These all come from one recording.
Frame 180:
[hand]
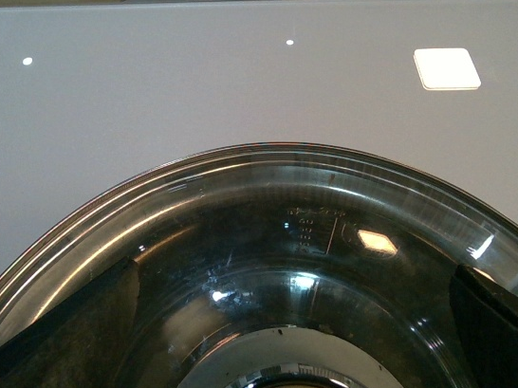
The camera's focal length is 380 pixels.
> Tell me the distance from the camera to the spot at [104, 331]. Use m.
Approximately 0.083 m
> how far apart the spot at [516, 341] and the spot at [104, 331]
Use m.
Approximately 0.087 m
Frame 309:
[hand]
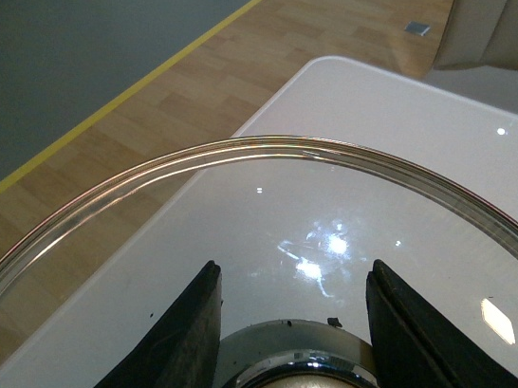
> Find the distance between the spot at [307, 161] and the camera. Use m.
Approximately 0.175 m
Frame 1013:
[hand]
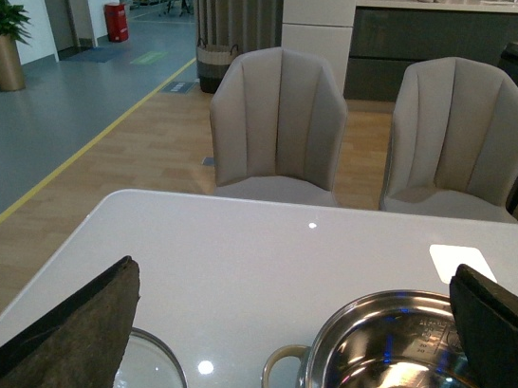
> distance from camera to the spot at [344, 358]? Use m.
Approximately 0.370 m
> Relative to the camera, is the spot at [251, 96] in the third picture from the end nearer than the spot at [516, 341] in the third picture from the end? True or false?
False
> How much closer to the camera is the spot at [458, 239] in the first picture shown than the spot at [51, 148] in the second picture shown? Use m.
1.405 m
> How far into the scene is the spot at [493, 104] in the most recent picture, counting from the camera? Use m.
Approximately 1.249 m
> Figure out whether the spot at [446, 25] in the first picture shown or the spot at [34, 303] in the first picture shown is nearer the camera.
The spot at [34, 303] in the first picture shown
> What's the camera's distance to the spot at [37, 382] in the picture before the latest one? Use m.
Approximately 0.318 m
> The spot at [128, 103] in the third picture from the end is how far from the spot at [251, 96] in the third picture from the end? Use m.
Approximately 0.133 m
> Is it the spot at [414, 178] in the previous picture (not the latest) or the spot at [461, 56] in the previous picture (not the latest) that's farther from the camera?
The spot at [461, 56] in the previous picture (not the latest)
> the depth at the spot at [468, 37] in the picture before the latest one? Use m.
Approximately 1.018 m
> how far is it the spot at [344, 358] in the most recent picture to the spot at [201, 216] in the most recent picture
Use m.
Approximately 0.454 m
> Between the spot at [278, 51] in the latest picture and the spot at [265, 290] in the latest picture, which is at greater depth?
The spot at [278, 51] in the latest picture
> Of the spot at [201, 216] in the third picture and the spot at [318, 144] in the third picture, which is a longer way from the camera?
The spot at [318, 144] in the third picture
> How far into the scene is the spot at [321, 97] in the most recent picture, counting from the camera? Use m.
Approximately 1.314 m
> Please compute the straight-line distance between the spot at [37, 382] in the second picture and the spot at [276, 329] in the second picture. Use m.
Approximately 0.325 m
